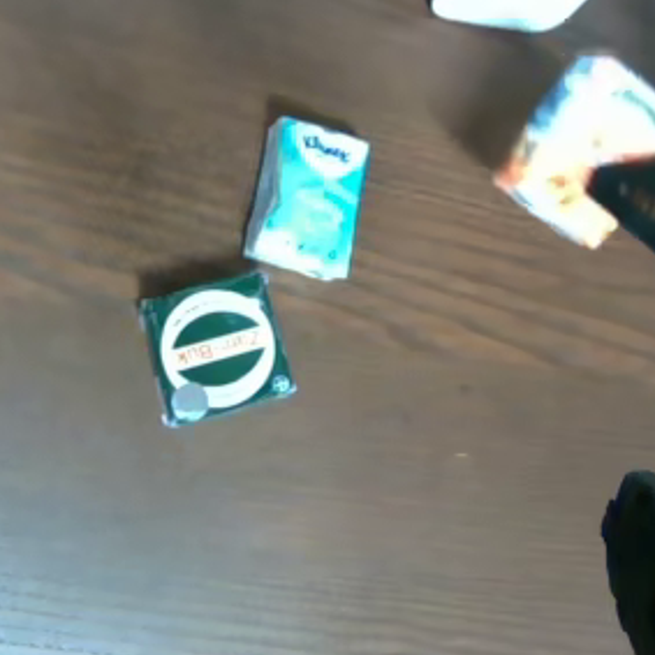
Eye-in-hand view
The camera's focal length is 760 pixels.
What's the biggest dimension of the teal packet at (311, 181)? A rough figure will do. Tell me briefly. Roughly 8 cm.
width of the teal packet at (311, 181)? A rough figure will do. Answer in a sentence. I'd say 5 cm.
